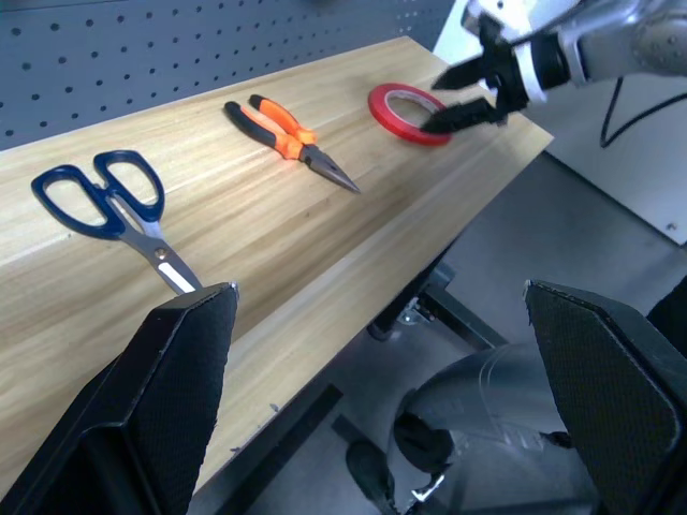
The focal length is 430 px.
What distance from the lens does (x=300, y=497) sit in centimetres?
85.9

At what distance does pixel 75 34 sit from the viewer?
0.31m

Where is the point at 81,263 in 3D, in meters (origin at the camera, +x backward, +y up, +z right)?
(-0.288, -0.003, -0.178)

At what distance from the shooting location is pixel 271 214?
36.6 cm

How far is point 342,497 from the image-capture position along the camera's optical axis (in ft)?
2.88

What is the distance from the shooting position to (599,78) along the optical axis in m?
0.37

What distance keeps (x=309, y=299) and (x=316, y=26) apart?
36.1 cm

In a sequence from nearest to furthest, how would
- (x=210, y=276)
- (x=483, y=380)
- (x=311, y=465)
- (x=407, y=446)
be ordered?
(x=210, y=276)
(x=483, y=380)
(x=407, y=446)
(x=311, y=465)

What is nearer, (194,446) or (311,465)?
(194,446)

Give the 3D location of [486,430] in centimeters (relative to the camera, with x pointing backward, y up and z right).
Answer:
(-45.0, -18.5, 15.7)

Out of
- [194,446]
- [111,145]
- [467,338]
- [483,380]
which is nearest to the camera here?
[194,446]

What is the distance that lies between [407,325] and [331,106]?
2.688 feet

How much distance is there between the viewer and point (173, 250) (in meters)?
0.31

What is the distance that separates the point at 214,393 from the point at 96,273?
9.65 inches

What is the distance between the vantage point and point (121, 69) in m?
0.35

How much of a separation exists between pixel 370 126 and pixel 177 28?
0.22 metres

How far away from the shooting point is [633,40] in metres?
0.34

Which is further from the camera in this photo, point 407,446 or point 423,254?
point 407,446

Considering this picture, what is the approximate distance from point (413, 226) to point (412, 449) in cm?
33.3

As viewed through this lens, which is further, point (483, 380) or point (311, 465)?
point (311, 465)

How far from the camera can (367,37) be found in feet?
1.97

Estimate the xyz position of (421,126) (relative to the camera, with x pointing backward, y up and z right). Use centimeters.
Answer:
(-50.1, 15.9, 9.6)

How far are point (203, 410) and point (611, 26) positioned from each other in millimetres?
424
